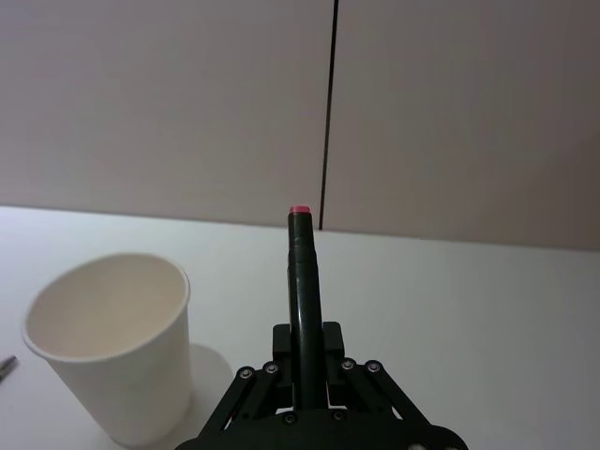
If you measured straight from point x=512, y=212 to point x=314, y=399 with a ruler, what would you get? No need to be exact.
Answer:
38cm
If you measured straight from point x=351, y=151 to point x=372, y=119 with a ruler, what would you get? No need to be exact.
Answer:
4cm
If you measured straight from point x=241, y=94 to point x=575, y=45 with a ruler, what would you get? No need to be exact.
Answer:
31cm
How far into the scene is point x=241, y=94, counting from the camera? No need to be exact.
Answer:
39cm
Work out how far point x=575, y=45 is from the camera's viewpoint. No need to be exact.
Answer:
33cm
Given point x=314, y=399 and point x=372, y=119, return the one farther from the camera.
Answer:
Point x=372, y=119
